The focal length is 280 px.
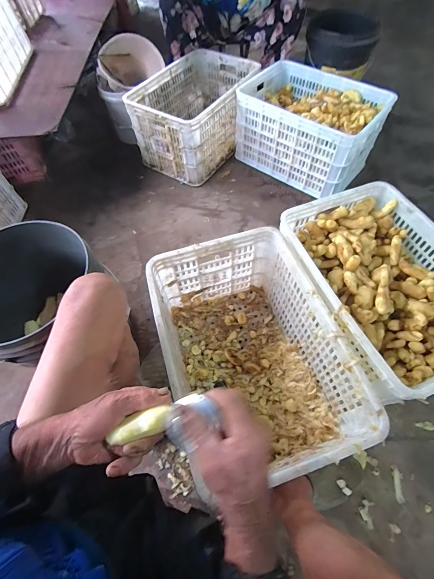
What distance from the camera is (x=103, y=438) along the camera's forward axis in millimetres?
320

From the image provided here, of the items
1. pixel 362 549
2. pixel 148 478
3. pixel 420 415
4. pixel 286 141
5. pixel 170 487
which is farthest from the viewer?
pixel 286 141

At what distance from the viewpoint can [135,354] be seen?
0.553 m

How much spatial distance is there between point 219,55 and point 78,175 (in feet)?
2.895

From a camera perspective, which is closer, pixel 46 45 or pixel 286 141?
pixel 286 141

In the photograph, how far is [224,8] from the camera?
1.306 m

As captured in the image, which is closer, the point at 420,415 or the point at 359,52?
the point at 420,415

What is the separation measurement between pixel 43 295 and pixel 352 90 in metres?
1.369

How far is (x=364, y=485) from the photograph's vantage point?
693 mm

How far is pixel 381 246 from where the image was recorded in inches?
32.42

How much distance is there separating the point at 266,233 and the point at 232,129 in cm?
80.1

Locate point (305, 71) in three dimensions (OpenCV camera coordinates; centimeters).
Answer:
(39.8, -97.5, 126.2)

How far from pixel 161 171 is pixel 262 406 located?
43.67 inches

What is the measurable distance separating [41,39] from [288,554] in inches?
89.25

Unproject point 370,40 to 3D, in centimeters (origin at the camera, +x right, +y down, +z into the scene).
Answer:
(65.5, -105.8, 119.9)

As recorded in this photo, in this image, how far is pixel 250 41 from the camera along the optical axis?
55.21 inches

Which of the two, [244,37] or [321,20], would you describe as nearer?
[321,20]

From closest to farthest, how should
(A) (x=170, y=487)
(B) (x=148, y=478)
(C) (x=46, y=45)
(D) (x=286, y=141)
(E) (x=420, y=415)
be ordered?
(B) (x=148, y=478) < (A) (x=170, y=487) < (E) (x=420, y=415) < (D) (x=286, y=141) < (C) (x=46, y=45)

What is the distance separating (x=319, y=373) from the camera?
0.717 m

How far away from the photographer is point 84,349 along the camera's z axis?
1.387ft

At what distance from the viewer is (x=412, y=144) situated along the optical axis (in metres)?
1.408

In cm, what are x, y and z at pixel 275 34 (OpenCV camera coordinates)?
(25.5, -111.0, 122.8)

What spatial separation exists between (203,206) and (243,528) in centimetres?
111.6
